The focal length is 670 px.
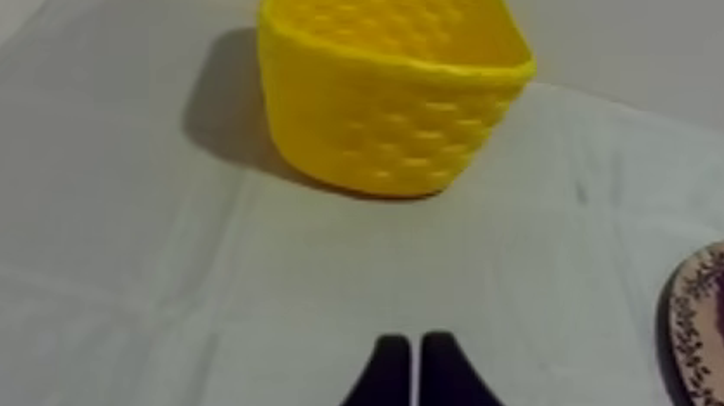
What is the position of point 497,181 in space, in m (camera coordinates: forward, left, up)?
(0.527, -0.108, 0.017)

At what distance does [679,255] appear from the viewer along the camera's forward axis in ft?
1.63

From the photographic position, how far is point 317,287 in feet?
1.30

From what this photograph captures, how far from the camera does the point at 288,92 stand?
0.43 meters

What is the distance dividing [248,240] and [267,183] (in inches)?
2.44

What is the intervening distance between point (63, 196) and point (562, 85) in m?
0.52

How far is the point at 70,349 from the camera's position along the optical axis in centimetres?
32.3

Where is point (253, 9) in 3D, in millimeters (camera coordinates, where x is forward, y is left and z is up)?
(682, 115, 204)

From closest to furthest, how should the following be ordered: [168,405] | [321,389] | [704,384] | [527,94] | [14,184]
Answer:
[168,405]
[321,389]
[704,384]
[14,184]
[527,94]

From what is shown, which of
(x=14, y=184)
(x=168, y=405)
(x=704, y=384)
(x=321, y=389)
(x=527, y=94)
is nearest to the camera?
(x=168, y=405)

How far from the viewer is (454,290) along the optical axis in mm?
419

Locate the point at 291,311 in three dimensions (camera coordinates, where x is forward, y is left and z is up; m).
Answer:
(0.378, 0.040, -0.061)

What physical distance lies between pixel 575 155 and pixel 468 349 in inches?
10.93

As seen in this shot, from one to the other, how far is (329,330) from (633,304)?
0.718 ft

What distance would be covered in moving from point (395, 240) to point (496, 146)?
6.78 inches

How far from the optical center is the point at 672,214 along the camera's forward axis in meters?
0.55

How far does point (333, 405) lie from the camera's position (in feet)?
1.09

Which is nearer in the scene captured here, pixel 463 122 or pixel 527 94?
pixel 463 122

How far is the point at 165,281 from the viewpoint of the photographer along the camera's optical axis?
1.232ft

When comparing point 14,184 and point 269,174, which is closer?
point 14,184

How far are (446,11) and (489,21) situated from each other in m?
0.06

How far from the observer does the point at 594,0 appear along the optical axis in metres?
0.65
